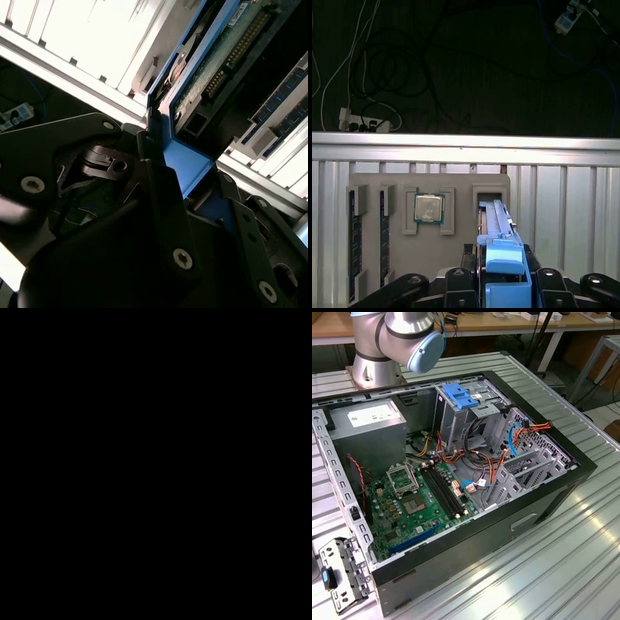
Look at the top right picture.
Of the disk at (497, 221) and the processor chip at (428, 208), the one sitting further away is the processor chip.
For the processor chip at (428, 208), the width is 1.4 inches.
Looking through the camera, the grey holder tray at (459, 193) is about 12.8 inches away.
